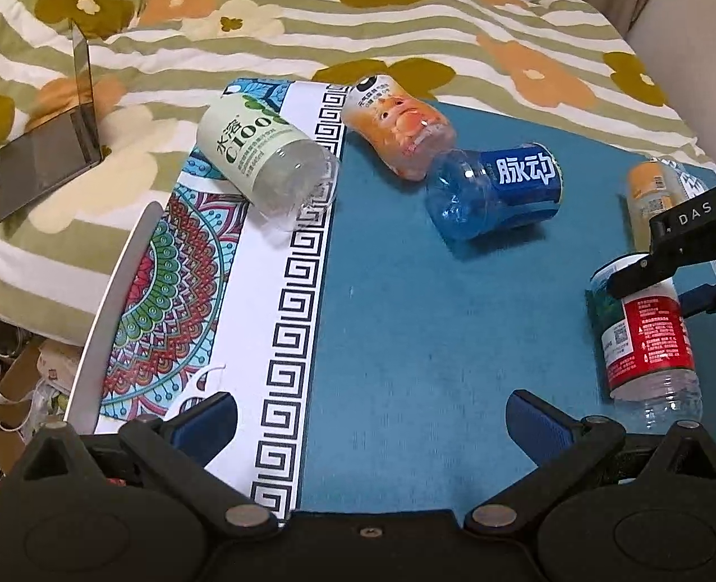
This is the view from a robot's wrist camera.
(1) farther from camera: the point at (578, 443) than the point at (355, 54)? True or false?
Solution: False.
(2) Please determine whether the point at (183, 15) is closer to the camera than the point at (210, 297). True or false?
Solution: False.
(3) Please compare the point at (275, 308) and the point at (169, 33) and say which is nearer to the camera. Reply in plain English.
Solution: Of the point at (275, 308) and the point at (169, 33), the one in front from the camera's view is the point at (275, 308).
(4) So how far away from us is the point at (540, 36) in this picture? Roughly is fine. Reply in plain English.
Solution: Looking through the camera, the point at (540, 36) is about 888mm away.
